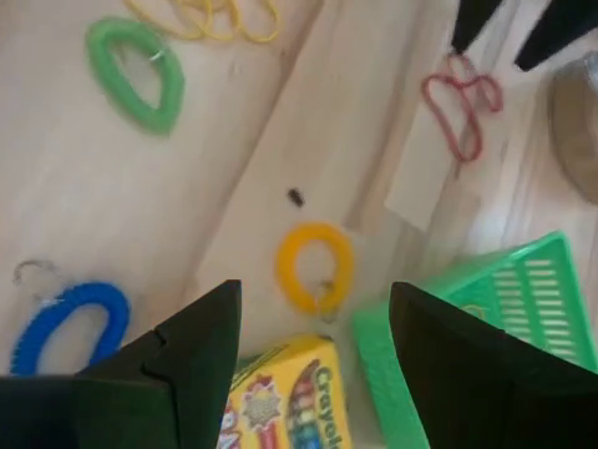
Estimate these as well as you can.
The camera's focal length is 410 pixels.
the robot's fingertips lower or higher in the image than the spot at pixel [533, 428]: higher
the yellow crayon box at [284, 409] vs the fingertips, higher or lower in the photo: lower
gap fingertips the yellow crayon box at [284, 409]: 4 inches
